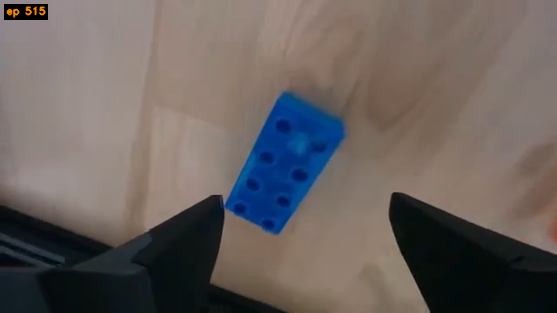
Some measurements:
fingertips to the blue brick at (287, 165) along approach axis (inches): 1
